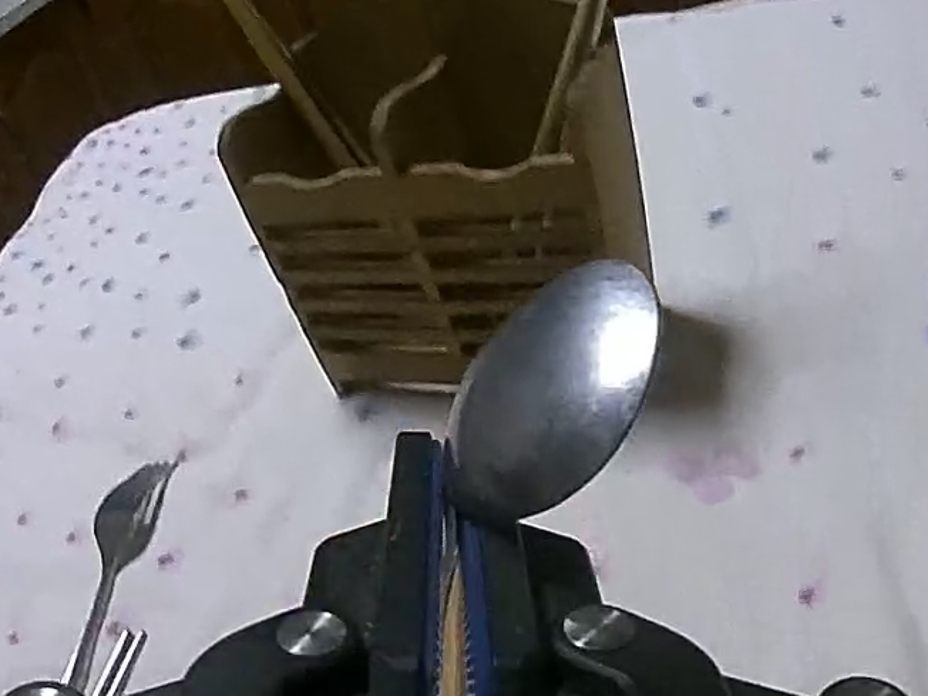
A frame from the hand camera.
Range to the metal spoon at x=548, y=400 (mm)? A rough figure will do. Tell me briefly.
Measured from the camera, the metal spoon at x=548, y=400 is 106 mm away.

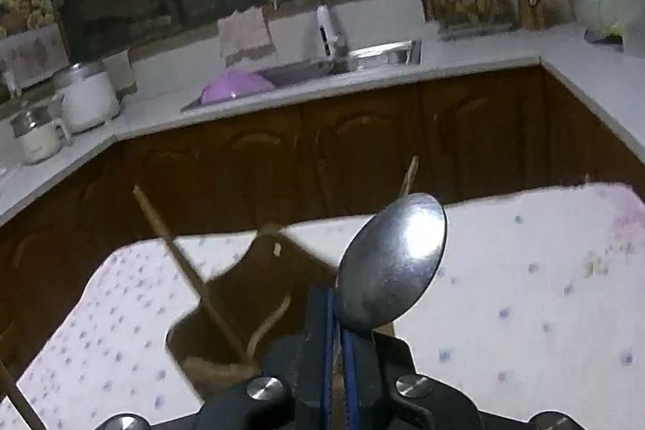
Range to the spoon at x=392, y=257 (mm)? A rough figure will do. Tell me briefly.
Measured from the camera, the spoon at x=392, y=257 is 103 mm away.

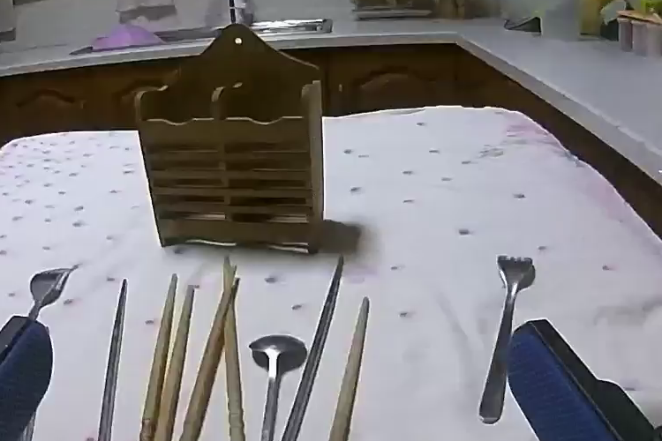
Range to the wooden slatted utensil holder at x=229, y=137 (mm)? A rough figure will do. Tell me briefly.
Measured from the camera, the wooden slatted utensil holder at x=229, y=137 is 435 mm away.

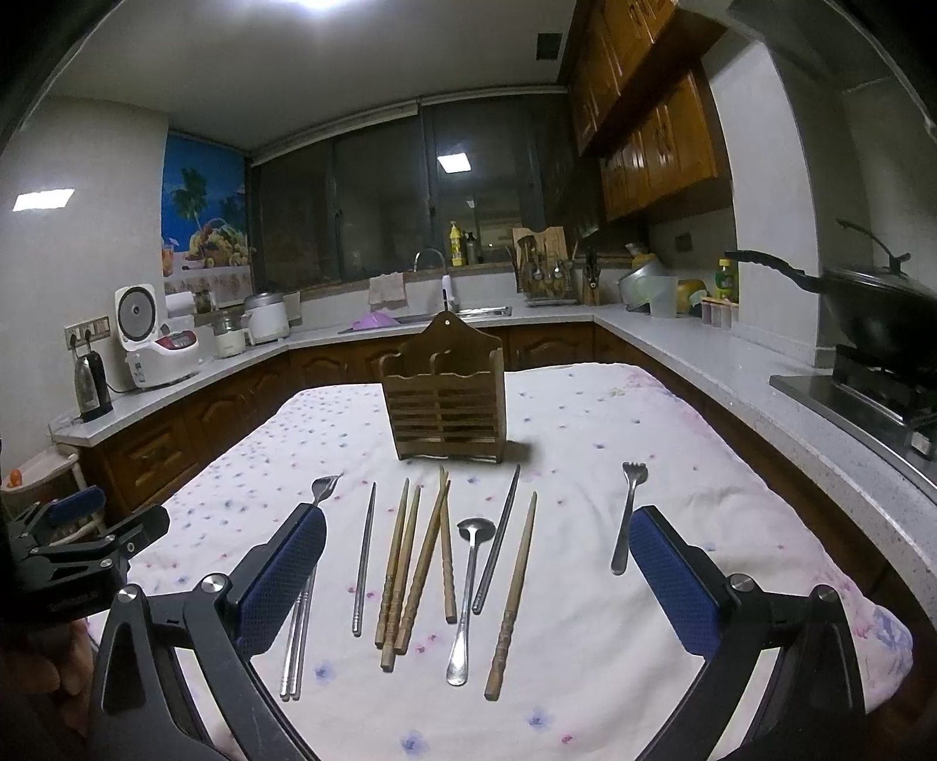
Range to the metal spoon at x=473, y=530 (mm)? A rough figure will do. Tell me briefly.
Measured from the camera, the metal spoon at x=473, y=530 is 329 mm away.

